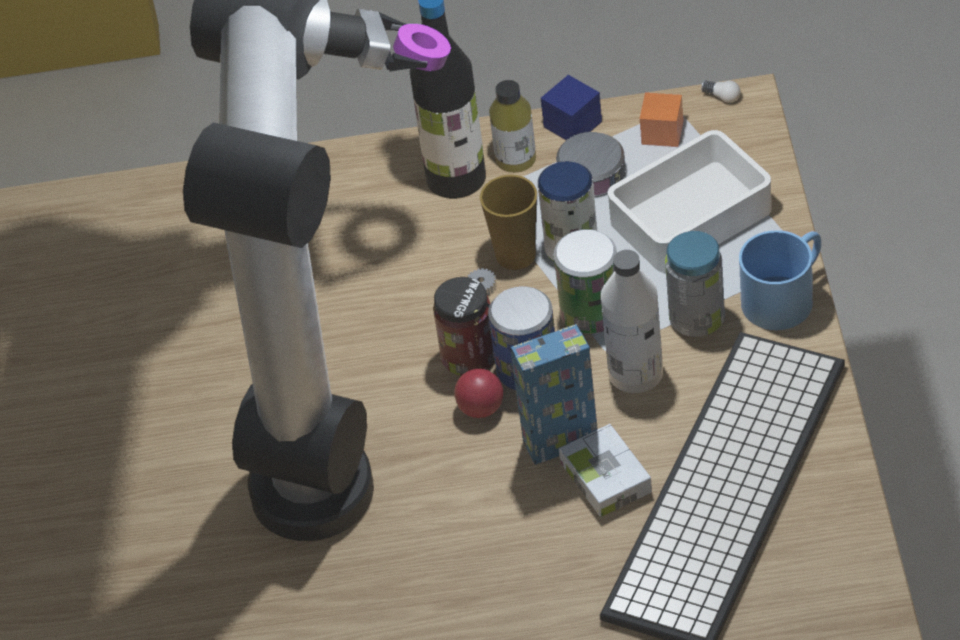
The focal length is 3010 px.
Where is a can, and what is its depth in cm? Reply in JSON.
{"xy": [583, 277], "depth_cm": 349.2}
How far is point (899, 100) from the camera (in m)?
4.899
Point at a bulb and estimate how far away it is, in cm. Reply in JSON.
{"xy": [722, 90], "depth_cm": 379.0}
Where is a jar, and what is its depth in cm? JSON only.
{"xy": [463, 325], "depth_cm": 347.6}
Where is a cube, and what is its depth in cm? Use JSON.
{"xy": [661, 119], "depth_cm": 373.2}
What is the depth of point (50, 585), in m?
3.401
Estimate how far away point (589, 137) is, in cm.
373.9
